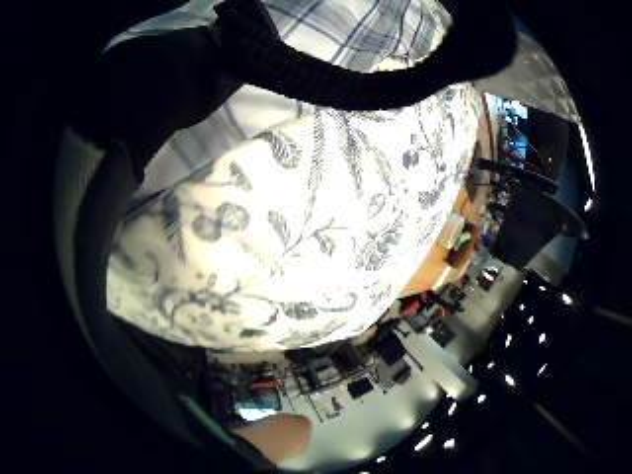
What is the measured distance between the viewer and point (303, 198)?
117 mm

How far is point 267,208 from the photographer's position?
0.108m

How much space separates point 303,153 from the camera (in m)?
0.105

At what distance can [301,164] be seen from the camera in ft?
0.354

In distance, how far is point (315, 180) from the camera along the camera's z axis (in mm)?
116
